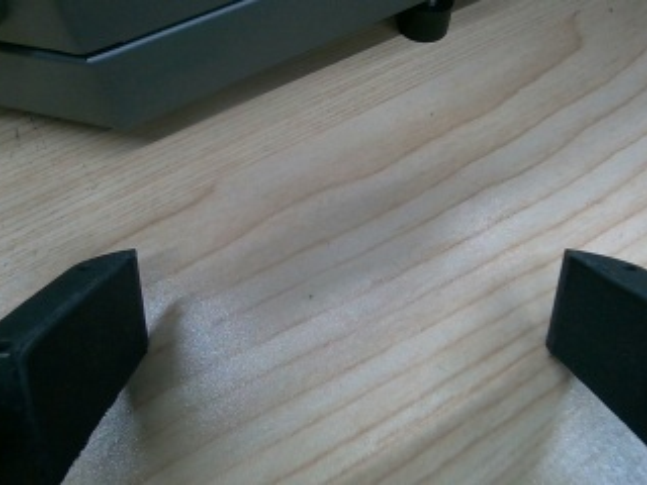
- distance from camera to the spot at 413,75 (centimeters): 15.0
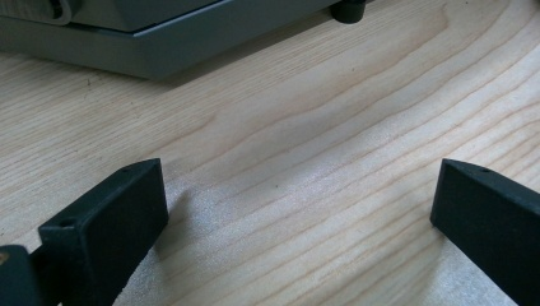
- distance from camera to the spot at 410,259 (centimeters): 9.7
